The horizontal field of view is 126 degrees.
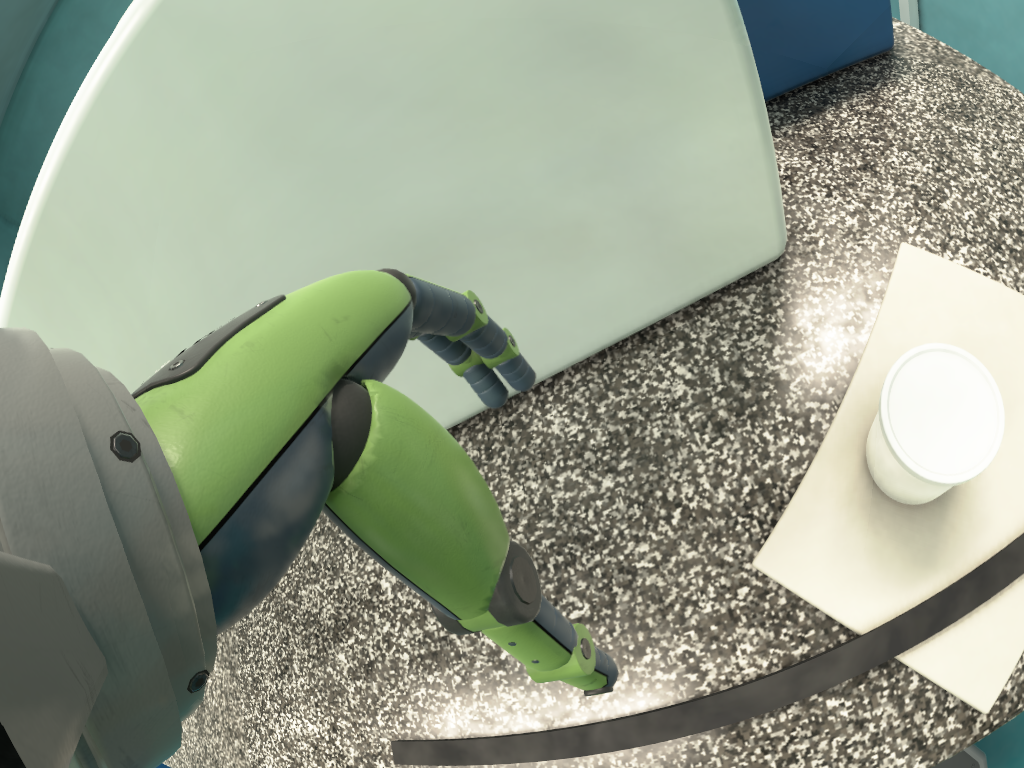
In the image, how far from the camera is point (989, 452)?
190 millimetres

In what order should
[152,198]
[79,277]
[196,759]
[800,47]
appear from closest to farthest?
1. [152,198]
2. [79,277]
3. [800,47]
4. [196,759]

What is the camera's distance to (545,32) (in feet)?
0.75

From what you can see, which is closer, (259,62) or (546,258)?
(259,62)

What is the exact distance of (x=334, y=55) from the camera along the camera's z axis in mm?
215

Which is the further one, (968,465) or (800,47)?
(800,47)

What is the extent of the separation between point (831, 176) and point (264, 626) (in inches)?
42.04

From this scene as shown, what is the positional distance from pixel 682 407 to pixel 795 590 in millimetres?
210

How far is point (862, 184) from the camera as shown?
0.42 meters

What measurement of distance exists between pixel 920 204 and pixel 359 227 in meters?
0.60

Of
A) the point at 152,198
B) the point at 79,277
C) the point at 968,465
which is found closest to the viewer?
the point at 968,465

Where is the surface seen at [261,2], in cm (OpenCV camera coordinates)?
(-14.2, -21.6, 17.4)

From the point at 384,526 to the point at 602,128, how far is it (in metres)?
0.31

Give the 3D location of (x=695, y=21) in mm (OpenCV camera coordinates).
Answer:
(122, -242, 228)

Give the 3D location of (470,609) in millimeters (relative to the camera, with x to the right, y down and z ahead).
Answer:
(-9, 50, 95)

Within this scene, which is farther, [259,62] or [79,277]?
[79,277]

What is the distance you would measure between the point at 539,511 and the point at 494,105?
384mm

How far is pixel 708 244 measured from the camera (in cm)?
40.2

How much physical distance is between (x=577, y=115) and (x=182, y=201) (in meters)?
0.29

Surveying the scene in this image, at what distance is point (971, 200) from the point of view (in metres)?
0.33

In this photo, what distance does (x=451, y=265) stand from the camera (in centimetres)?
37.1

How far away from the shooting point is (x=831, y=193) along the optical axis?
0.44 m

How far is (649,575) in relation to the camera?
0.39 meters
